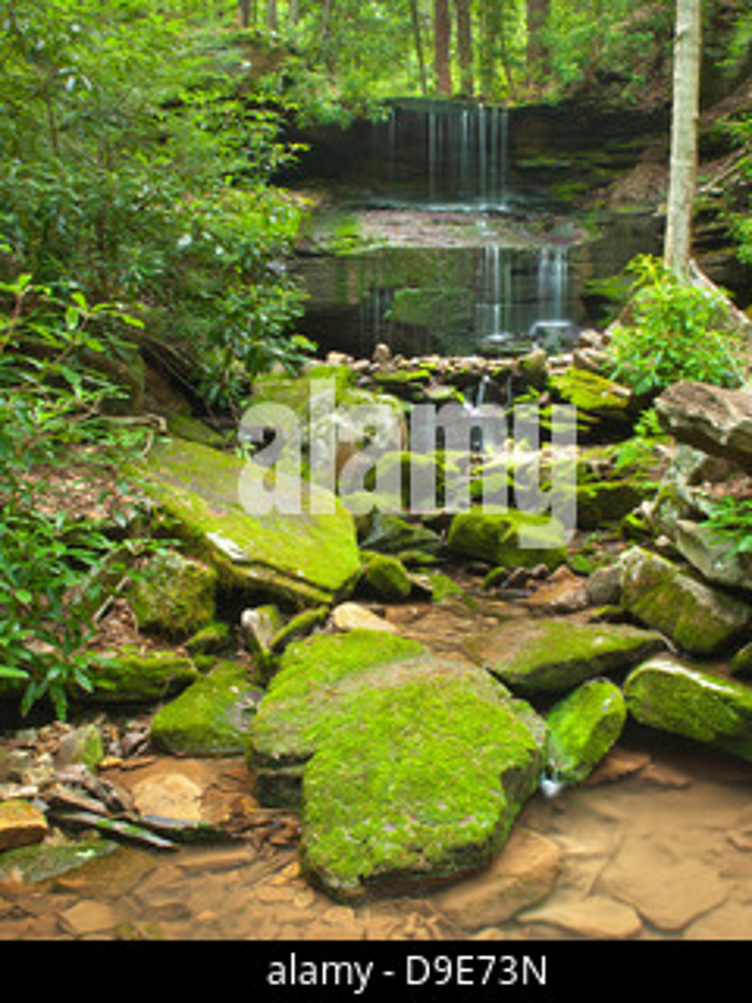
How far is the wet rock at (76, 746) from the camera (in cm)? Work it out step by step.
Edge pixels: (53, 754), (104, 753)
Actual span: about 22.1 cm
Span in pixels = sqrt((104 - 53)^2 + (754 - 753)^2) = 51 px
Focal length: about 750 px
Distance = focal length * actual span / span in pixels = 750 * 22.1 / 51 = 325.0 cm
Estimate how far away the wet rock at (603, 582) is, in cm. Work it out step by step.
Edge pixels: (603, 566), (603, 605)
Actual span: about 25.4 cm
Span in pixels = 605 - 566 = 39 px
Distance = focal length * actual span / span in pixels = 750 * 25.4 / 39 = 488.5 cm
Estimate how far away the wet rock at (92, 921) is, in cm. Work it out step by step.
Edge pixels: (59, 922), (116, 915)
Actual span: about 18.3 cm
Span in pixels = sqrt((116 - 59)^2 + (922 - 915)^2) = 57 px
Distance = focal length * actual span / span in pixels = 750 * 18.3 / 57 = 240.8 cm
